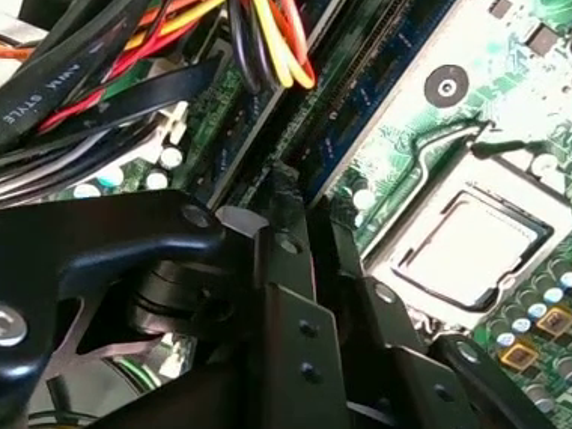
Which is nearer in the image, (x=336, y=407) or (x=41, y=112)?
(x=336, y=407)

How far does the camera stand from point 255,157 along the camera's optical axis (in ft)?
0.55

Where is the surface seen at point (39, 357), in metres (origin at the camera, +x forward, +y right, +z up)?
(0.067, -0.028, -0.017)

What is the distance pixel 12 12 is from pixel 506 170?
13.2 centimetres

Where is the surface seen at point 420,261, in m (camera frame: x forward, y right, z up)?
(0.187, 0.041, -0.015)

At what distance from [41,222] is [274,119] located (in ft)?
0.28

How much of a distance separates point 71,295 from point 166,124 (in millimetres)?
67

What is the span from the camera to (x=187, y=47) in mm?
136

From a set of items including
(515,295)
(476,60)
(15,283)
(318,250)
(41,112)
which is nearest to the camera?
(15,283)

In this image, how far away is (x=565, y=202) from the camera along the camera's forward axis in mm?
181

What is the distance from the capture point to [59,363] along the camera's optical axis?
9.0 centimetres

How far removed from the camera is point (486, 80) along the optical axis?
16.5cm

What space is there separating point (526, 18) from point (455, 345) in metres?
0.09

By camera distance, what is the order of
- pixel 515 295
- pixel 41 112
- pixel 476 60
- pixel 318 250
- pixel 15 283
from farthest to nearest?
pixel 515 295 > pixel 476 60 > pixel 318 250 > pixel 41 112 > pixel 15 283

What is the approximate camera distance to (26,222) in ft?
0.28

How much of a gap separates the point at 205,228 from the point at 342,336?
0.111ft

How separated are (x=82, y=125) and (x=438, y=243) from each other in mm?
115

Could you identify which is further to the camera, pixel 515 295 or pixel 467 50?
pixel 515 295

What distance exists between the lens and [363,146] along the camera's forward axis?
0.564 feet

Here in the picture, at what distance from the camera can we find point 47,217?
90 mm

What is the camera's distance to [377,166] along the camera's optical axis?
0.17m

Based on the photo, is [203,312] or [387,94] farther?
[387,94]

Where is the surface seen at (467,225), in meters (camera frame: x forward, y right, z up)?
(0.182, 0.054, -0.003)
